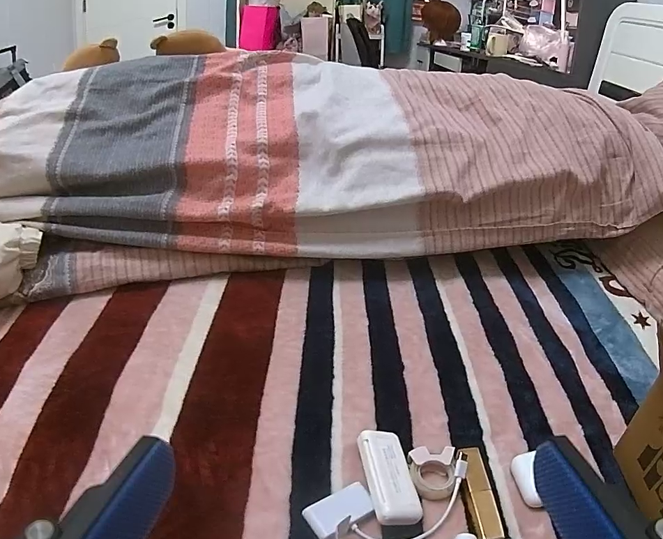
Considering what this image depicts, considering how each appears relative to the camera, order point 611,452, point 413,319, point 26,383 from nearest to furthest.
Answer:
point 611,452
point 26,383
point 413,319

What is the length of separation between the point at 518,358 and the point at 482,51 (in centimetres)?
150.5

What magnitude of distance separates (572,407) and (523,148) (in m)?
0.37

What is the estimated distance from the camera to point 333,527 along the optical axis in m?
0.26

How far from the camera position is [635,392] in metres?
0.38

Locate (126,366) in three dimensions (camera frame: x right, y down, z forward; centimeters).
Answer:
(-21.5, 9.6, 40.3)

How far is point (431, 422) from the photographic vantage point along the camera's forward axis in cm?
36.2

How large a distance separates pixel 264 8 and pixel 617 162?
2338 millimetres

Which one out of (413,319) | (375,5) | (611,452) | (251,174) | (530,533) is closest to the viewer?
(530,533)

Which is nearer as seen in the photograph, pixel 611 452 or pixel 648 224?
pixel 611 452

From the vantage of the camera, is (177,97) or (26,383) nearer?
(26,383)

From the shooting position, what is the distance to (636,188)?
509 millimetres

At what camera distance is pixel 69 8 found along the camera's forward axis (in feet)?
7.66

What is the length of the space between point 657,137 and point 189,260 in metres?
0.73

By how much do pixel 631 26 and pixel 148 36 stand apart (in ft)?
9.70

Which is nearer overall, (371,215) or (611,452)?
(611,452)

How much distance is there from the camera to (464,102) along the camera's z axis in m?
0.62

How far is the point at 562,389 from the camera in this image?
1.293 ft

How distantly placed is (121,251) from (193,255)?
10.1cm

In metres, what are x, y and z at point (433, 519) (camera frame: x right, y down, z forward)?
(0.077, 0.189, 0.279)

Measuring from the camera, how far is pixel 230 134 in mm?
565

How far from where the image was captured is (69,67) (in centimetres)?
61.4

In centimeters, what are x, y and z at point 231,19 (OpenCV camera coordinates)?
(-67.9, -169.0, 246.7)
